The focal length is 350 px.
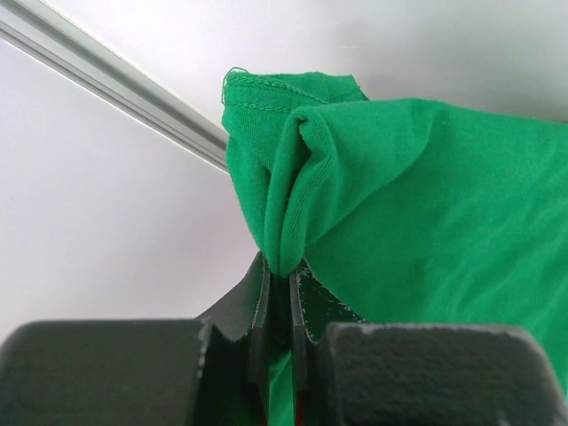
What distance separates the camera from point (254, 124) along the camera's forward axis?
11.9 cm

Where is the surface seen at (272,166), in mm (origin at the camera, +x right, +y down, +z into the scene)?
(-3, -18, 123)

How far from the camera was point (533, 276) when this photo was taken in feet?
0.67

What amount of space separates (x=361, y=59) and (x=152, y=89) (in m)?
0.20

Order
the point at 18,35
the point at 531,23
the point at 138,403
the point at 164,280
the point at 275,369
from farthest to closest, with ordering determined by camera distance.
the point at 164,280 > the point at 18,35 > the point at 531,23 > the point at 275,369 > the point at 138,403

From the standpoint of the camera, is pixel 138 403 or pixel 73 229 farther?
pixel 73 229

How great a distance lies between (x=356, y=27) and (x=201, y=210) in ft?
0.86

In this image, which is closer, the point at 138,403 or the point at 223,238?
the point at 138,403

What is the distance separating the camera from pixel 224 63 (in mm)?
262

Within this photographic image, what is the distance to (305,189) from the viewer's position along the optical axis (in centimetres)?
12.3

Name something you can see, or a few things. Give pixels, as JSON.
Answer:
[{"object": "green t-shirt", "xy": [417, 195]}]

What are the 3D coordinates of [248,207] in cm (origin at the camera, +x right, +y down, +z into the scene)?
(-1.1, -0.4, 12.7)

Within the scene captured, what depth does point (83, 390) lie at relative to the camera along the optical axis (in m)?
0.03

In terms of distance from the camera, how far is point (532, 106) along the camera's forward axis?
0.22 m

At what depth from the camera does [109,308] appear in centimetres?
33.6

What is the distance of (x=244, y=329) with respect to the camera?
0.07 meters

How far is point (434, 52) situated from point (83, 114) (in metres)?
0.27

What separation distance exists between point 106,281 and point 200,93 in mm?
192
